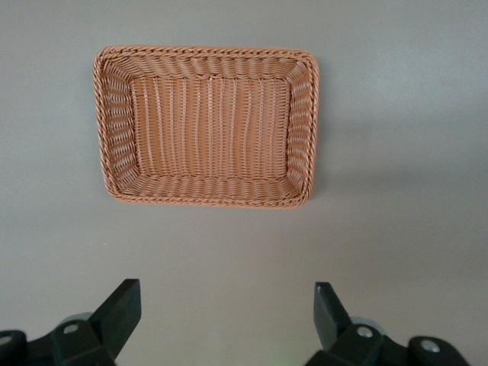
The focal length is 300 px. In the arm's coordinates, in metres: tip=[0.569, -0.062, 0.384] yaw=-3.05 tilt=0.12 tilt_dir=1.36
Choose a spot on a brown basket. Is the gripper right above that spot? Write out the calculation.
Brown basket: pixel (203, 125)
Spot straight below the gripper: (248, 177)
Gap right in the picture ~ -0.077 m
Gap up in the picture ~ 0.096 m
Picture right, in the arm's axes = (cos(yaw), sin(yaw)) = (cos(-3.05), sin(-3.05)) = (-0.996, -0.091)
Picture up, in the arm's axes = (-sin(yaw), cos(yaw)) = (0.091, -0.996)
Move = gap right * picture right + gap up * picture up = -0.077 * (-0.996, -0.091) + 0.096 * (0.091, -0.996) = (0.085, -0.089) m
Goal = tip + move = (0.569, -0.062) + (0.085, -0.089) = (0.654, -0.151) m
Length of the move = sqrt(0.085**2 + (-0.089)**2) = 0.123 m
Lined up (within 0.02 m)? 0.123 >= 0.02, so no
